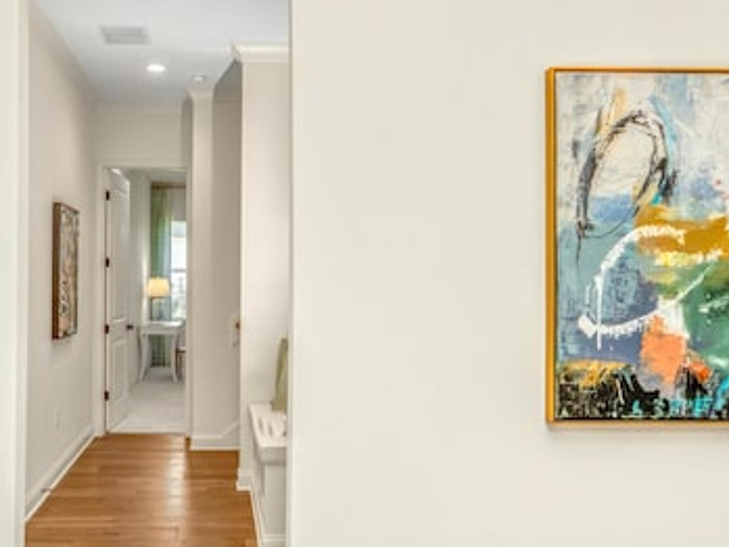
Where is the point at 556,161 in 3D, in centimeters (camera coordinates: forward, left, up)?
(281, -59, 34)

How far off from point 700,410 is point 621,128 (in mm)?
901

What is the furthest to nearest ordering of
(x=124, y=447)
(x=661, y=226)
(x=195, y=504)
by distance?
1. (x=124, y=447)
2. (x=195, y=504)
3. (x=661, y=226)

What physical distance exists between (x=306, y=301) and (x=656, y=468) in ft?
3.95

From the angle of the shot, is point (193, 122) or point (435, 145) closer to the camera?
point (435, 145)

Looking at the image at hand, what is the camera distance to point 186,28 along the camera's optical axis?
5.52 m

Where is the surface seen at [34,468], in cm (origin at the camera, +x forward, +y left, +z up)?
(541, 186, -111)

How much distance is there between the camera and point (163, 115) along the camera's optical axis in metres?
7.83

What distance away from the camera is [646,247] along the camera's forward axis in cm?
281

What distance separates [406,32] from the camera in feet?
9.35

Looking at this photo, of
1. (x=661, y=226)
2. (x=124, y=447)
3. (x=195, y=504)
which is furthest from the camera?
(x=124, y=447)

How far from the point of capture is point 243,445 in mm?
5646

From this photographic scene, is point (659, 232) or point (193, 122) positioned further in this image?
point (193, 122)

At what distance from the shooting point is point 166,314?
41.9 feet

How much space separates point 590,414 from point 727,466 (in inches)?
18.6

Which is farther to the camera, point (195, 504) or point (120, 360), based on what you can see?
point (120, 360)

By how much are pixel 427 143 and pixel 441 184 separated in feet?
0.44

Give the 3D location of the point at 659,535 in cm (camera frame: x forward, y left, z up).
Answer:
(284, -91, -81)

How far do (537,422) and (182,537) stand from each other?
241 centimetres

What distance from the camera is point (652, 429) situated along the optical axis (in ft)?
9.35

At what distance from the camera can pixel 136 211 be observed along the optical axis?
11866 mm

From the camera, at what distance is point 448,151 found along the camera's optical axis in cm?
285

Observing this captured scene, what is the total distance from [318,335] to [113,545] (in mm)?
2221
